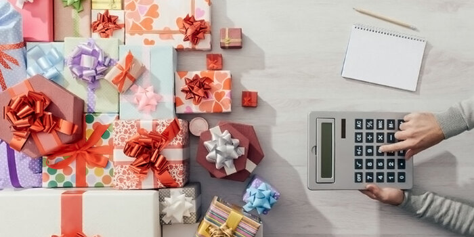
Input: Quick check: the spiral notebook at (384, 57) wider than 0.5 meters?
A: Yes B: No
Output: B
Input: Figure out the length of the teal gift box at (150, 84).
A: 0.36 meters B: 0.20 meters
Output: B
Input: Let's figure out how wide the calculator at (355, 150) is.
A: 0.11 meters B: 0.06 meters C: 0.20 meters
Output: C
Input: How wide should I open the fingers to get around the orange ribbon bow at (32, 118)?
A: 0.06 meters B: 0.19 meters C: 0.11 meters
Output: B
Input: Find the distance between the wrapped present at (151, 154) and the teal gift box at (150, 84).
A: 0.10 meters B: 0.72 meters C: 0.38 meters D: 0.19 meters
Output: D
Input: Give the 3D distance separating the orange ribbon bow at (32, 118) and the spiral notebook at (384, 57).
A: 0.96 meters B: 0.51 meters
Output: A
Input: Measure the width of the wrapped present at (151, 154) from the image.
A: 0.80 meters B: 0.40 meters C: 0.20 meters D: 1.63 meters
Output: C
